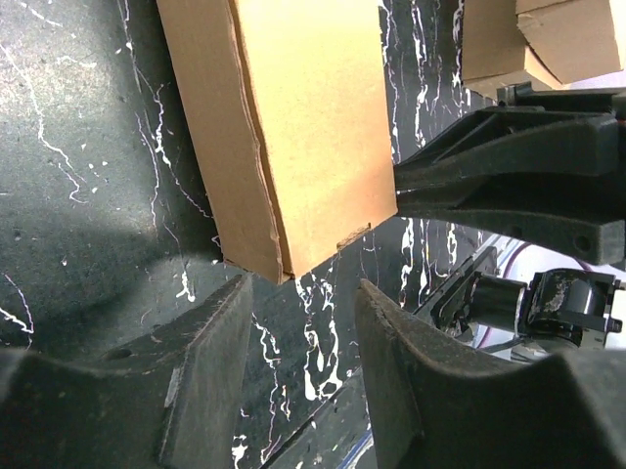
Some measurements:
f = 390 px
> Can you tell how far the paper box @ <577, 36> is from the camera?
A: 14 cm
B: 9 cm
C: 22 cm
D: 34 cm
D
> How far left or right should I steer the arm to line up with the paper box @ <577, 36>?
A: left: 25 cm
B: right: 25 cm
B
